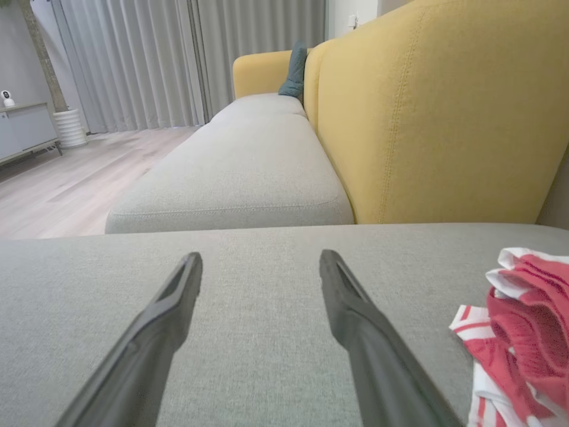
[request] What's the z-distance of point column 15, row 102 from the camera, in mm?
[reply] 2559 millimeters.
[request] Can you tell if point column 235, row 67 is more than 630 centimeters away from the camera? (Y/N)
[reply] N.
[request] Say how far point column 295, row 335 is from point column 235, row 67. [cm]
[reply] 287 centimeters.
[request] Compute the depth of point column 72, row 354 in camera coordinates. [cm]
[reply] 23 centimeters.
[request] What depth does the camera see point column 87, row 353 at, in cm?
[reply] 23 centimeters.
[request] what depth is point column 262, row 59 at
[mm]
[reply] 2609 millimeters.
